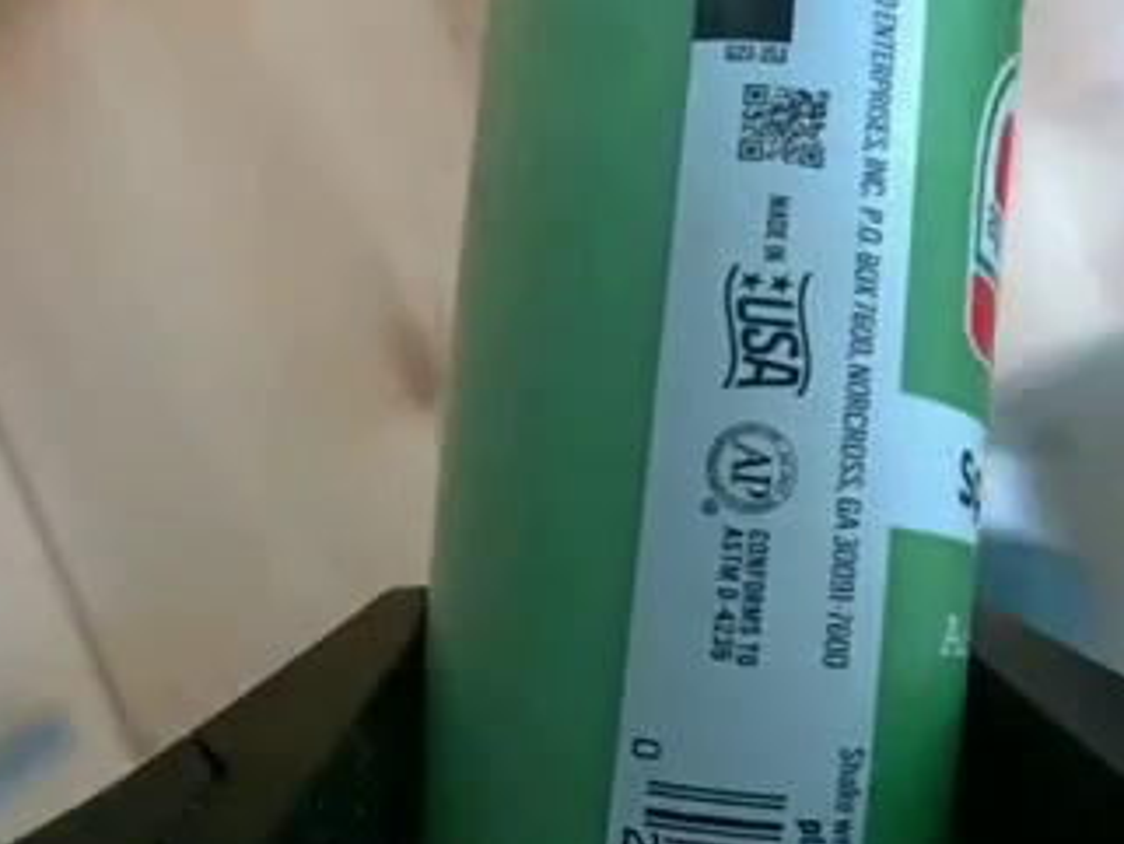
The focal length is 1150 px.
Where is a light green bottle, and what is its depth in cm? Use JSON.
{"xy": [726, 306], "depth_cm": 8.0}
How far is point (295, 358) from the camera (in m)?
0.24
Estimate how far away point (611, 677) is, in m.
0.08
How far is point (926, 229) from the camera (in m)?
0.08
